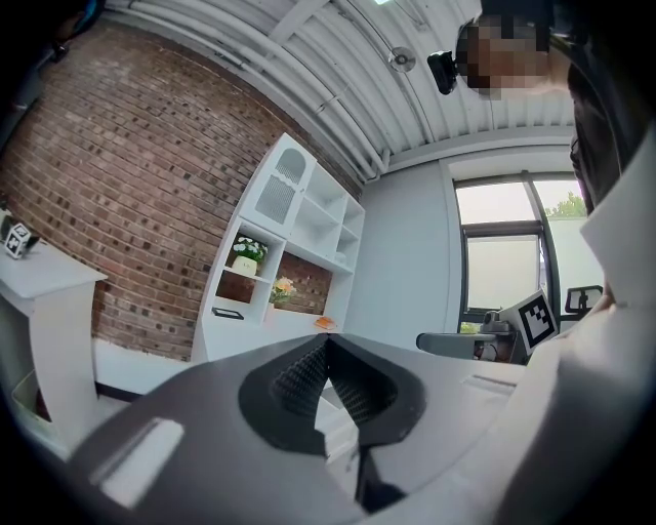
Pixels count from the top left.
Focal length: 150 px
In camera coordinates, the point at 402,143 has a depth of 1.6m.
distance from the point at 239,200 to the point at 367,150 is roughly 1.4m
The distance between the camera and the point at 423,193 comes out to 1.5m.
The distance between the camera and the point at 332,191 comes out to 1.3m.
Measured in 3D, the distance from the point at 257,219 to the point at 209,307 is 0.5m.
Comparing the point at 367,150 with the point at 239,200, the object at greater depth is the point at 367,150.
